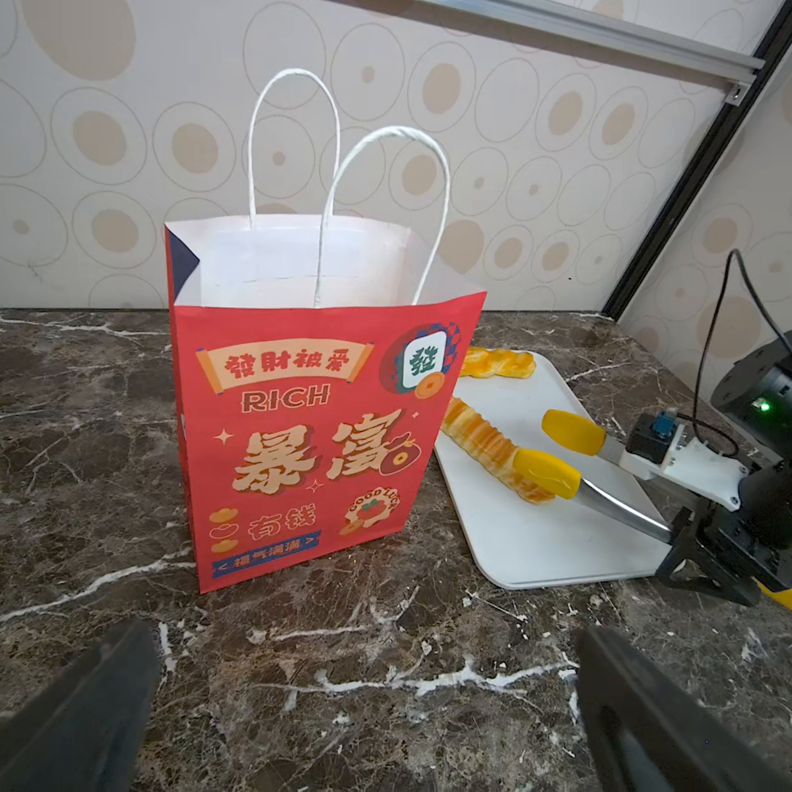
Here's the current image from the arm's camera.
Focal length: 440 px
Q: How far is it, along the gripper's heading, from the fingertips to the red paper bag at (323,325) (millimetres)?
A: 191 millimetres or so.
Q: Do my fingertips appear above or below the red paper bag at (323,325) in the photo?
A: In the photo, the fingertips are below the red paper bag at (323,325).
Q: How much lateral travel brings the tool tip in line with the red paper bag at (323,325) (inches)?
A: Estimate: 1 inch left.
